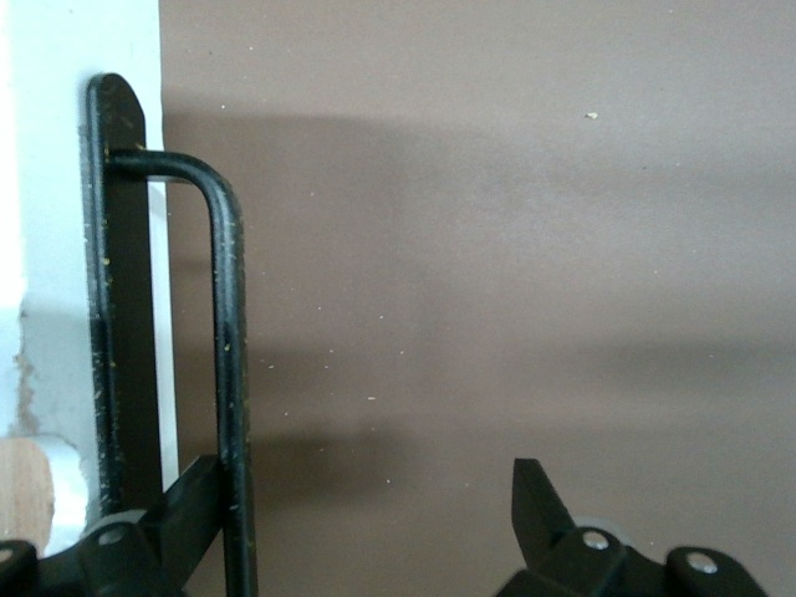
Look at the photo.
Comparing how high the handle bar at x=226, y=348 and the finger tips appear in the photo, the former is higher.
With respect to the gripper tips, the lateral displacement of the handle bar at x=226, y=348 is 37 mm to the left.
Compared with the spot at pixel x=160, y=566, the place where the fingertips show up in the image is higher.
